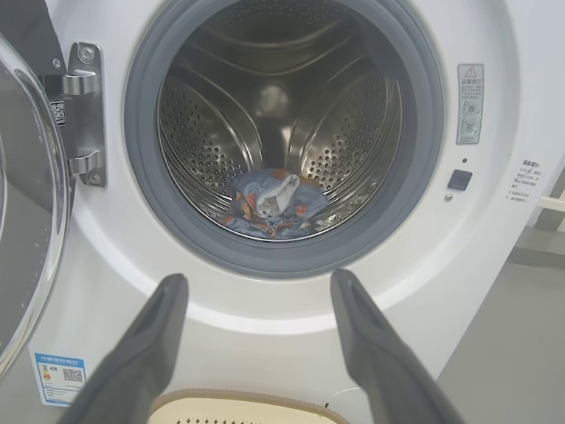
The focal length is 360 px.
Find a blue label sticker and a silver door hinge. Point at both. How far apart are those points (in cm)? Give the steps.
Blue label sticker: at (60, 371), depth: about 50.2 cm
Silver door hinge: at (80, 122), depth: about 33.5 cm
Offset across the image: about 33.4 cm
Depth offset = 50.2 - 33.5 = 16.7 cm
Straight-line distance = sqrt(offset across the image^2 + depth offset^2) = sqrt(33.4^2 + 16.7^2) = 37.3 cm
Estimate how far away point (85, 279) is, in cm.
42.6
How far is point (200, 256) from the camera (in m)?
0.442
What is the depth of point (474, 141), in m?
0.382
